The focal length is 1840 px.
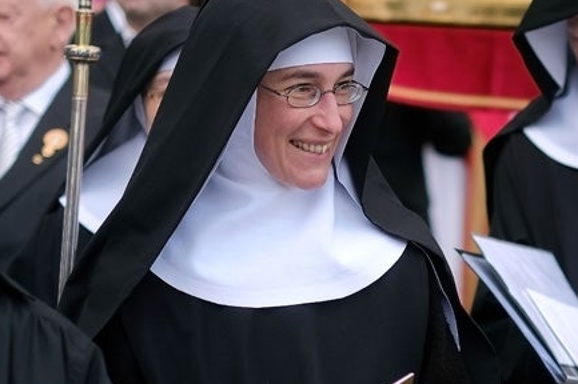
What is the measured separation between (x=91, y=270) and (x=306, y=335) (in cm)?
44

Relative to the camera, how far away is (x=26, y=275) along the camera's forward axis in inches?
180

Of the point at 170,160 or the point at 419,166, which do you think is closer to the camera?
the point at 170,160

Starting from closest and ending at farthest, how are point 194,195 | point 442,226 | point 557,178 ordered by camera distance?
point 194,195 < point 557,178 < point 442,226

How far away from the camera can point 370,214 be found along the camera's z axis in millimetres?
3742

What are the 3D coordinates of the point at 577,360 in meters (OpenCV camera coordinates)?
(0.60, 0.35, 3.78)

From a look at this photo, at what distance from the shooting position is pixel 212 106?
352 cm

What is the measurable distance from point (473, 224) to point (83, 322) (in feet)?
13.8

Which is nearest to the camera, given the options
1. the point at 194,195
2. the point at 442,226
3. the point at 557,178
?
the point at 194,195

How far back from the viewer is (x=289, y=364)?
3503mm

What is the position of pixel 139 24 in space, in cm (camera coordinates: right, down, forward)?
(-55, -61, 685)

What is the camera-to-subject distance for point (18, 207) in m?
5.33

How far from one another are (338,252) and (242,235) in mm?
192

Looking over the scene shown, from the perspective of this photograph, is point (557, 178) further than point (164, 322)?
Yes

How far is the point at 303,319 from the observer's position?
3.53 meters

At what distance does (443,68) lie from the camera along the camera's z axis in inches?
300

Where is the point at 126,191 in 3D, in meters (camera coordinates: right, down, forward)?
(-0.31, 0.00, 3.57)

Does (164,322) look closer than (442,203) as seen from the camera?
Yes

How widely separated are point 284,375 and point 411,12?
4.33 metres

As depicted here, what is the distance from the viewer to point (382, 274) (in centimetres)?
364

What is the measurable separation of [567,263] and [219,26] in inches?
59.2

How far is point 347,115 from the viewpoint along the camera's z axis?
3.74 meters

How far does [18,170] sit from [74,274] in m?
1.89
